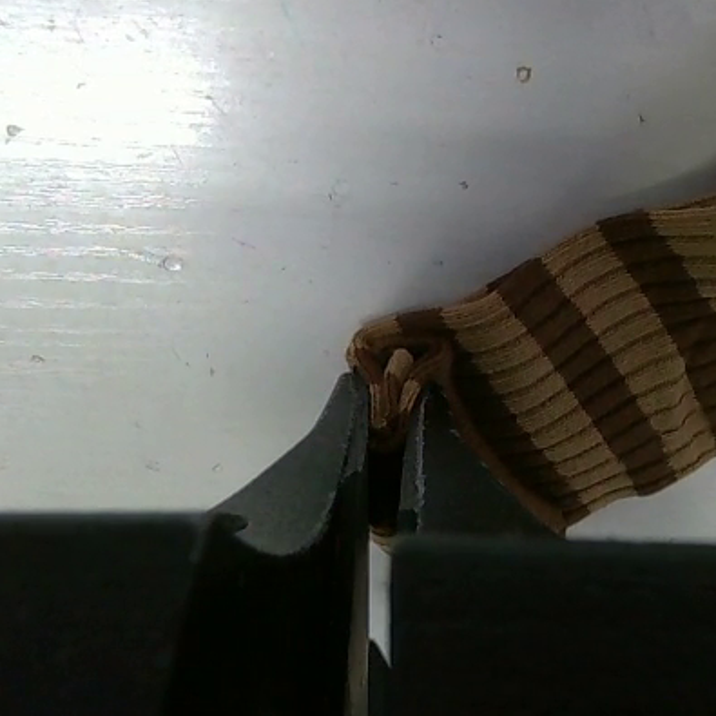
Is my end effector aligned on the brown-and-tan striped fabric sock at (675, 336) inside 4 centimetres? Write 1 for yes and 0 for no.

0

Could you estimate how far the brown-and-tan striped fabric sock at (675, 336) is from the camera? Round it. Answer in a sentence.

That's 15 centimetres.

